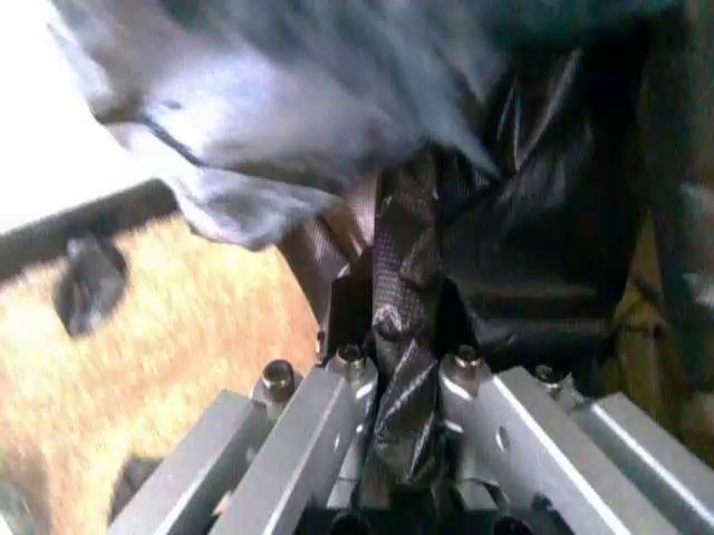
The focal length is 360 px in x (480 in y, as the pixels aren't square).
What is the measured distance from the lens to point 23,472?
1.052ft

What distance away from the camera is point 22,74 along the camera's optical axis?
24.9 centimetres

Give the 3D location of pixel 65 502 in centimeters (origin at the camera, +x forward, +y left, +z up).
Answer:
(31.5, 25.4, -15.3)

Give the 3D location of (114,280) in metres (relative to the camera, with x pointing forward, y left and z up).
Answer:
(0.378, 0.253, -0.009)

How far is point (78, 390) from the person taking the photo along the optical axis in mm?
346

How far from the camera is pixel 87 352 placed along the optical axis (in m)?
0.358

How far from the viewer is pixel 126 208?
0.365 metres

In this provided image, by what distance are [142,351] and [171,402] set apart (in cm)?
5.2

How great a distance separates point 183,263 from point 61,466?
0.569 feet

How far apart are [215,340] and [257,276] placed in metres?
0.065

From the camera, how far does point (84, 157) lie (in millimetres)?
309

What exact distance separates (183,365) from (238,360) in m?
0.054

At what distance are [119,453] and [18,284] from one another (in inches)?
6.77

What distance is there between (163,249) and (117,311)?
0.215 ft

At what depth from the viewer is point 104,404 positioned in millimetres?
343

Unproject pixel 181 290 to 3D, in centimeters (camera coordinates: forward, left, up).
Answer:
(38.4, 18.5, -1.7)

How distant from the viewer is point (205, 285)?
388 mm

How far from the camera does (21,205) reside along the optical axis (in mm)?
315
